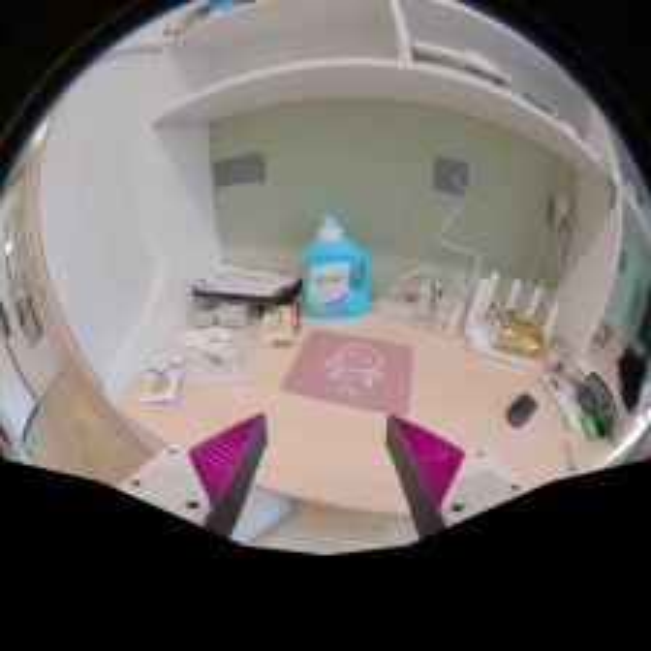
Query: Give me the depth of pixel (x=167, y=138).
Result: 409 mm
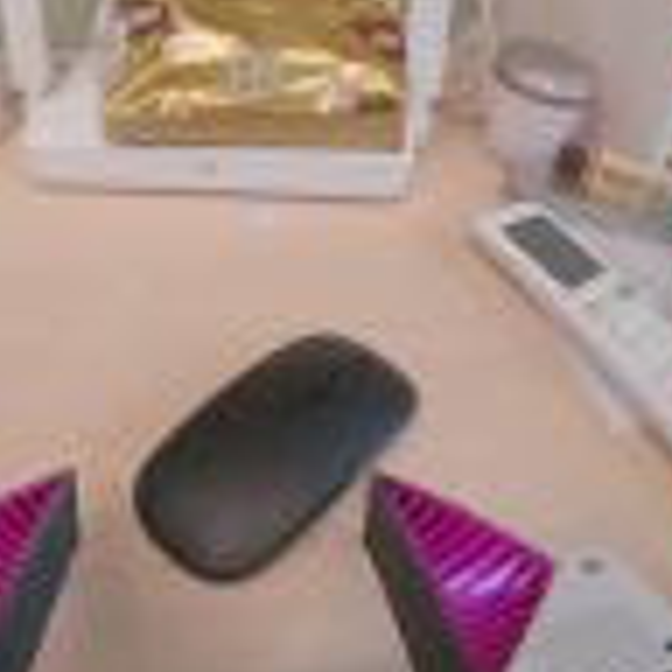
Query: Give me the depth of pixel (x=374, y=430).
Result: 213 mm
